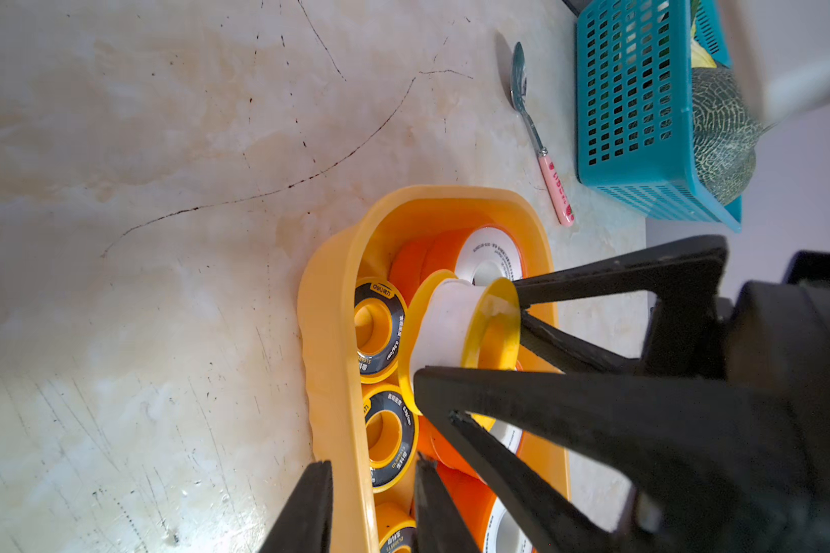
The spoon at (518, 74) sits 339 millimetres from the gripper's fingertips.
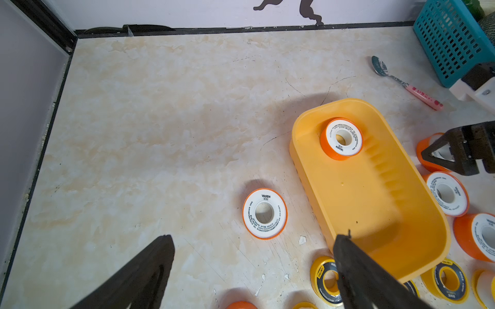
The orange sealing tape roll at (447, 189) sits 400 millimetres from the gripper's fingertips.
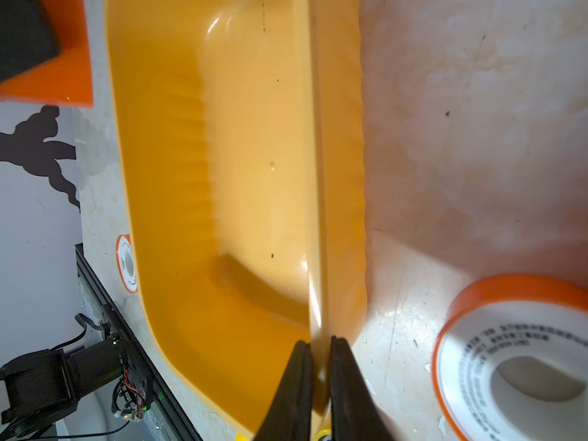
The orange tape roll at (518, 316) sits 71 millimetres from the gripper's fingertips.
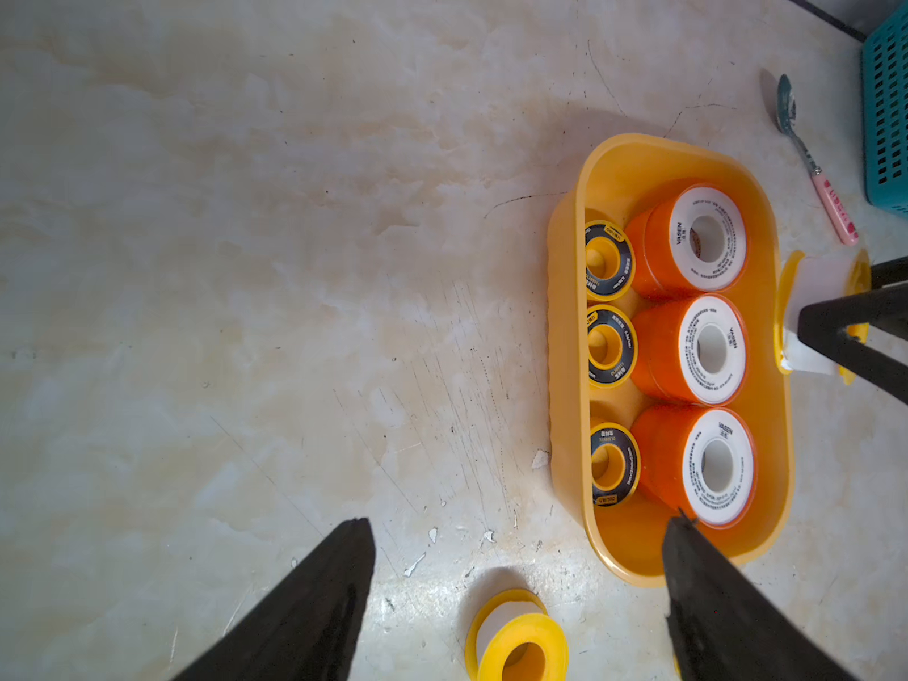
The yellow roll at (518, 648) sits 187 millimetres from the gripper's fingertips.
